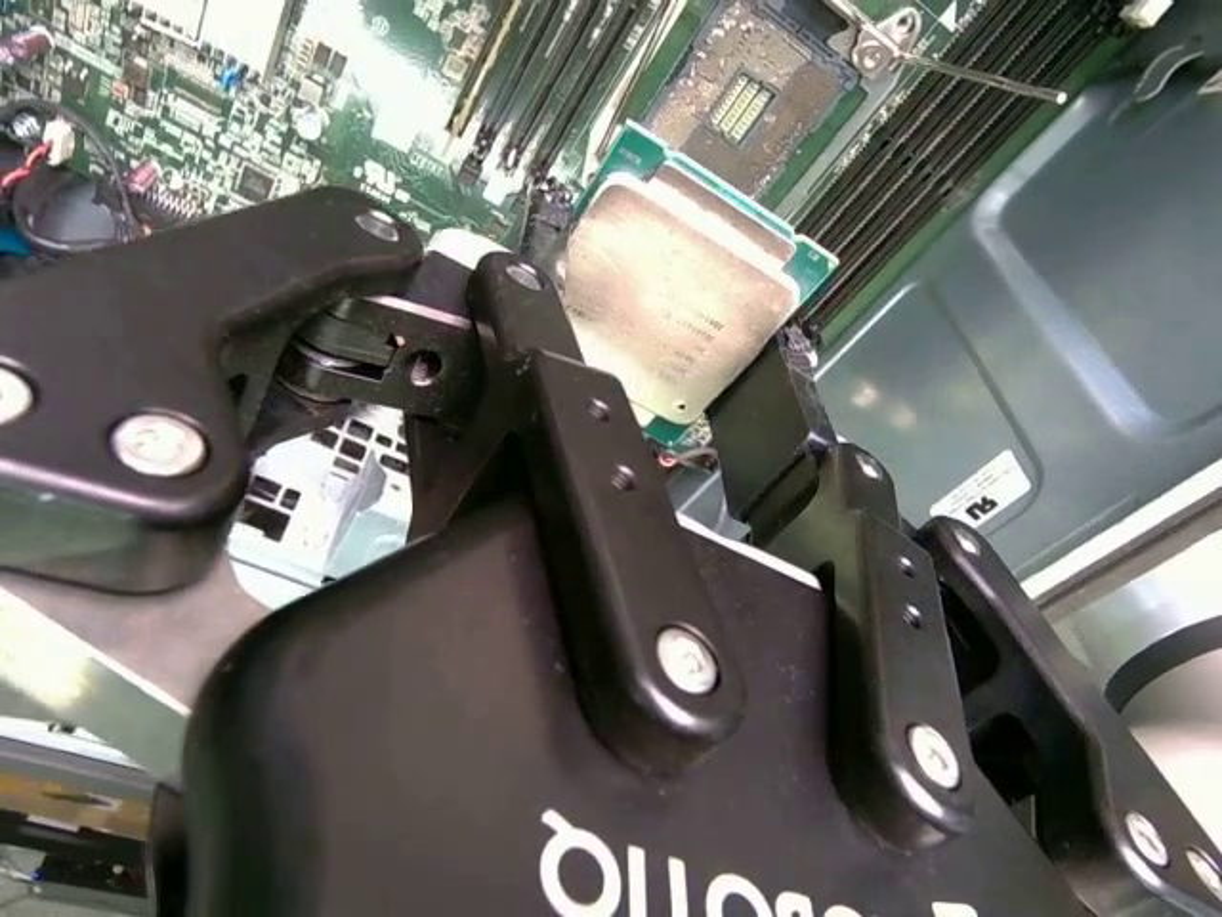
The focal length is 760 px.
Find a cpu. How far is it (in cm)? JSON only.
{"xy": [692, 287], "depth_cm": 14.2}
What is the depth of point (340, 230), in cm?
10.0
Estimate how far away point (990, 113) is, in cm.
24.6
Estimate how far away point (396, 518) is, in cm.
26.9
